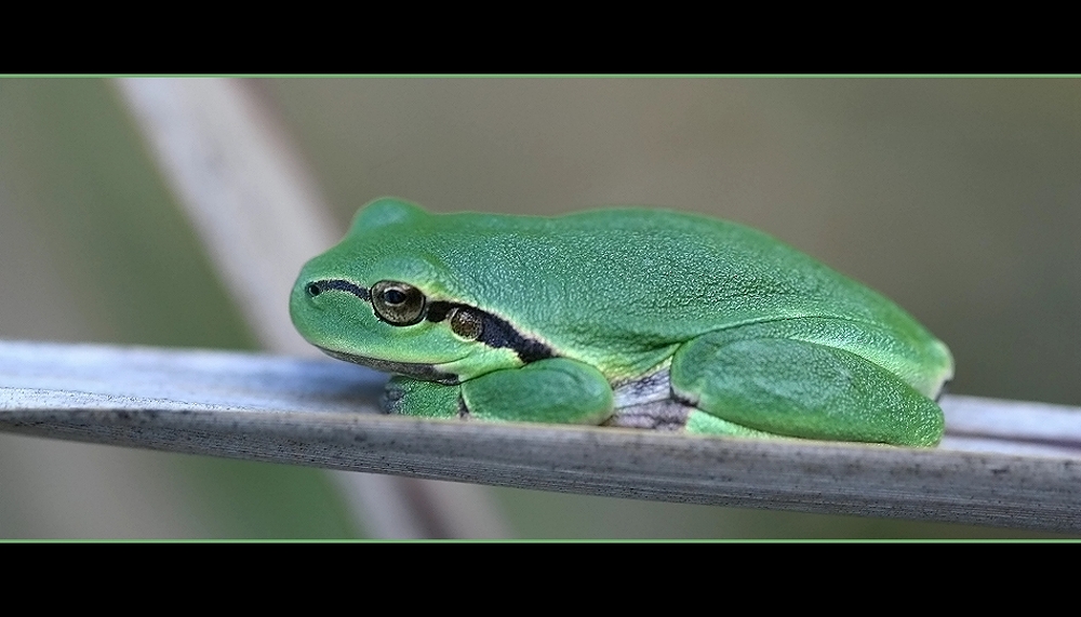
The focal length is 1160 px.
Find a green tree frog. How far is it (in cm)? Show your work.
Position in the image: (619, 327)
Opposite edges: (301, 284), (949, 371)
Size in pixels = √((949 − 301)² + (371 − 284)²) = 654 px
True size ≈ 4.0 cm
Depth = focal length × true size / size in pixels = 1160 × 4.0 / 654 = 7.1 cm
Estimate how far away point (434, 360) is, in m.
0.071
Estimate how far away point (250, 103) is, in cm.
8.1
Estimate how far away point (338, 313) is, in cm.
7.1
